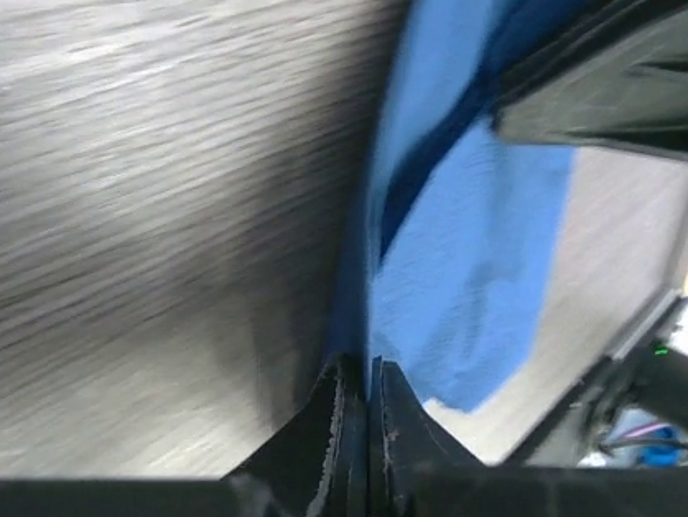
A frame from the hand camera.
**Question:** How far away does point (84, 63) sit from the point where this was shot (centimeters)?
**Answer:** I'd say 9.3cm.

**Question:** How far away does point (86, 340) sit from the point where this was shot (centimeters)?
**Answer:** I'd say 11.3cm.

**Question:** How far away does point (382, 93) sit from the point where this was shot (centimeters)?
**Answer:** I'd say 14.5cm.

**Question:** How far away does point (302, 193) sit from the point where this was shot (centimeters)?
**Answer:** I'd say 13.9cm.

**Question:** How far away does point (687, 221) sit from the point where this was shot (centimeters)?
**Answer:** I'd say 47.2cm.

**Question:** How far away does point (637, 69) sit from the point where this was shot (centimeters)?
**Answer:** I'd say 15.7cm.

